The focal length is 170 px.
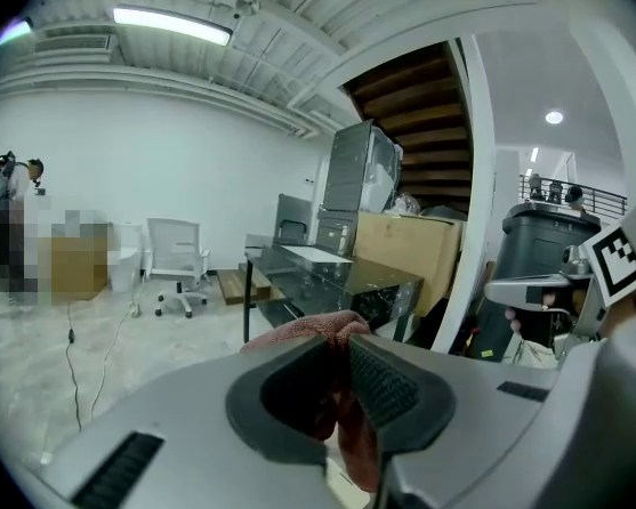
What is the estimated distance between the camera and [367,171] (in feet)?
4.285

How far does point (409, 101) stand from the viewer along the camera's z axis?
4.335 ft

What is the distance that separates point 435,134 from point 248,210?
111.62 inches

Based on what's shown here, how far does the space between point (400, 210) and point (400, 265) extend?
13.71 inches

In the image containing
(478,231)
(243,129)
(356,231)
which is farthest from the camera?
(243,129)

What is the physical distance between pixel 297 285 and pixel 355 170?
1196 millimetres

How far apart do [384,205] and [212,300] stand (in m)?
2.106

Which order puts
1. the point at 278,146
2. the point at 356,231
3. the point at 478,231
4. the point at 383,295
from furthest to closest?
the point at 278,146
the point at 356,231
the point at 478,231
the point at 383,295

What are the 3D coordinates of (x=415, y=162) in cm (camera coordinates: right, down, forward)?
(128.2, -123.6, 191.3)

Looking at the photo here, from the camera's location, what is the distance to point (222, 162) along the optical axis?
7.373 ft

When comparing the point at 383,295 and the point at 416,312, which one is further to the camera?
the point at 416,312

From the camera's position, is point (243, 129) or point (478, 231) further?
point (243, 129)

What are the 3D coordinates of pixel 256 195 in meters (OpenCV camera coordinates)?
(-1.022, -0.954, 2.683)

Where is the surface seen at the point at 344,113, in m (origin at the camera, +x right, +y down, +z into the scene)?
(0.363, -2.179, 2.169)

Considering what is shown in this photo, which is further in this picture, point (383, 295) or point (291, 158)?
point (291, 158)

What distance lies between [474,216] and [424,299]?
1.640ft

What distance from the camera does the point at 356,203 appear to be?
4.443 feet

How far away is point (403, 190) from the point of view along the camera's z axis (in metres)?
2.485

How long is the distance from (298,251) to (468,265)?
87.8 centimetres

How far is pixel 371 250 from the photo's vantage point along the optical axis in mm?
938

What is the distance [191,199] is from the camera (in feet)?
7.025

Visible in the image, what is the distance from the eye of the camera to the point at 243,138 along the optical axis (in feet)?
7.601

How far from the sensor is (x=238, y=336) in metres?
1.364
